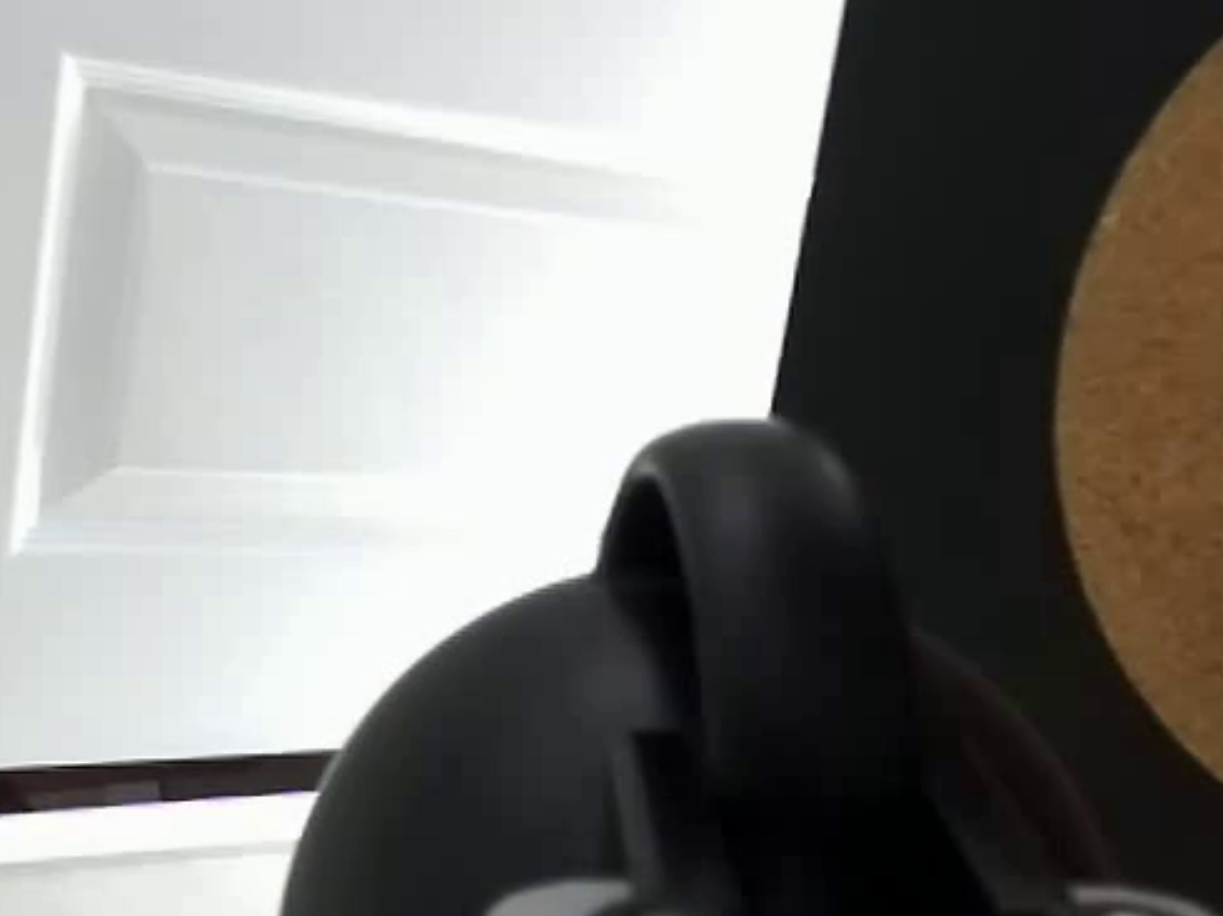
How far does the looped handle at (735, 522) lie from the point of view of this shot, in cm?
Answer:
16.8
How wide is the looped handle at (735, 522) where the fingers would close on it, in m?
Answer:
0.020
